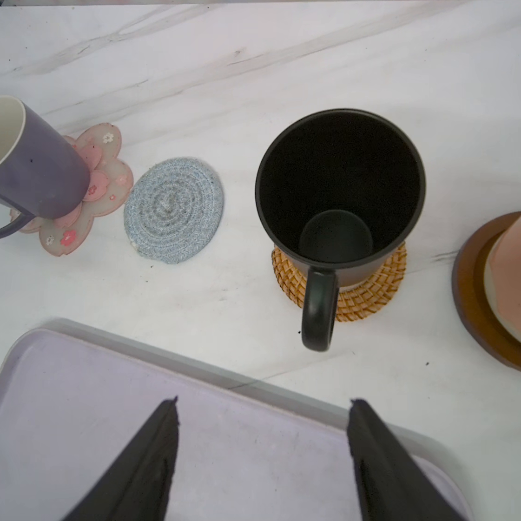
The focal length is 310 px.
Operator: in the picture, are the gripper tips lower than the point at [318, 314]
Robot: yes
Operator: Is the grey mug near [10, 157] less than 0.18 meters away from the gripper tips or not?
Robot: no
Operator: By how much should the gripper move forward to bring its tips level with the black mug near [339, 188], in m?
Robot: 0.166 meters
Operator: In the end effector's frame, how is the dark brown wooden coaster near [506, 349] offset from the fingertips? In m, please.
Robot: 0.162 meters to the right; 0.063 meters down; 0.096 meters forward
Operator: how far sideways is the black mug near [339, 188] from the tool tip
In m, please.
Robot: 0.056 meters to the right
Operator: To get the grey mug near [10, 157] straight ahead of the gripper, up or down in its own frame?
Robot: up
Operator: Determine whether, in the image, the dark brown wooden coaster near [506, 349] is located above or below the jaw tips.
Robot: above
